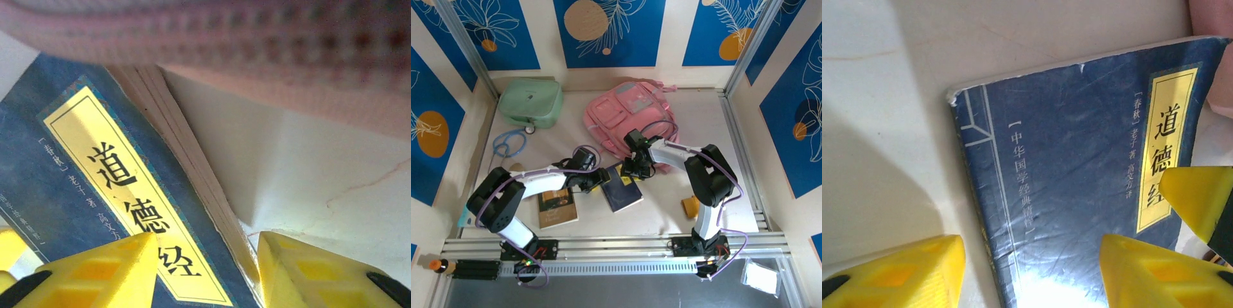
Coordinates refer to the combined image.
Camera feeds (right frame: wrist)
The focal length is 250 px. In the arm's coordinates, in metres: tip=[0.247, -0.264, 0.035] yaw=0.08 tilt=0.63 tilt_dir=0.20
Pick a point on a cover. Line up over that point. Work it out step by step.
Cover: pixel (1066, 192)
Spot straight below the gripper: (1018, 234)
Offset right in the image ≈ 0.023 m
Offset up in the image ≈ 0.012 m
Image right, in the arm's axes = (cos(yaw), sin(yaw)) = (cos(0.08), sin(0.08)) = (0.997, 0.080)
Image up, in the arm's axes = (-sin(yaw), cos(yaw)) = (-0.080, 0.997)
Move = offset right · image right + offset up · image up = 0.023 · (0.997, 0.080) + 0.012 · (-0.080, 0.997) = (0.022, 0.014) m
Goal = tip + move = (0.247, -0.264) + (0.022, 0.014) = (0.269, -0.250) m
Distance to move = √(0.022² + 0.014²) = 0.026 m
Lined up already (within 0.02 m)? 0.026 ≥ 0.02, so no
